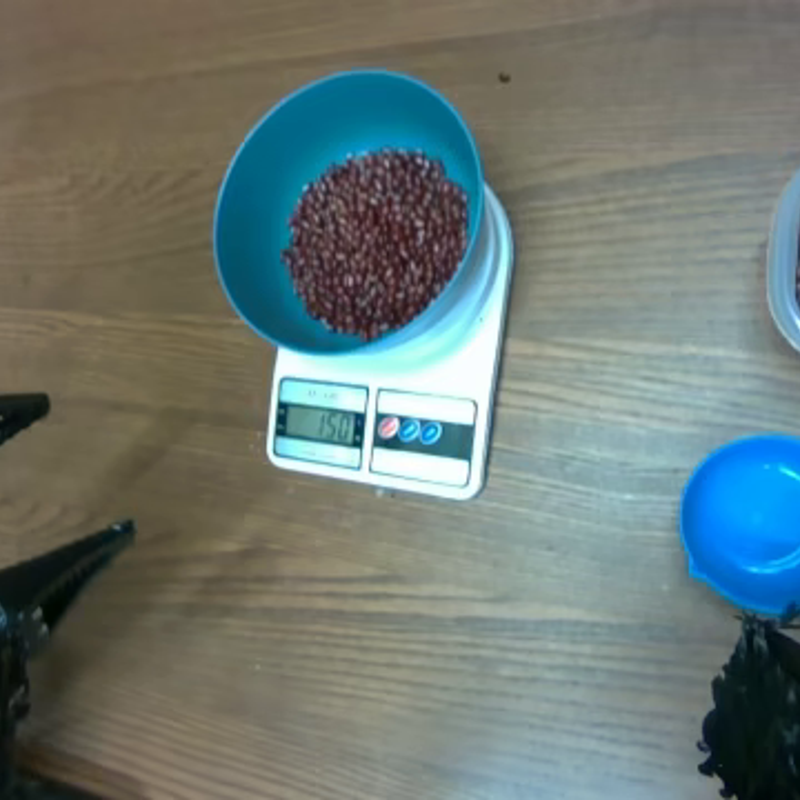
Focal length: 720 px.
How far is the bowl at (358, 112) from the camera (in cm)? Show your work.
Real size ≈ 16.5 cm
Opposite edges: (348, 72), (348, 354)
Size in pixels = 354 - 72 = 282 px
Distance from the camera = focal length × real size / size in pixels = 720 × 16.5 / 282 = 42.1 cm
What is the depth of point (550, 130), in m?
0.47
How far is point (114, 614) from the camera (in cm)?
55.1
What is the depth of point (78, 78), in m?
0.65
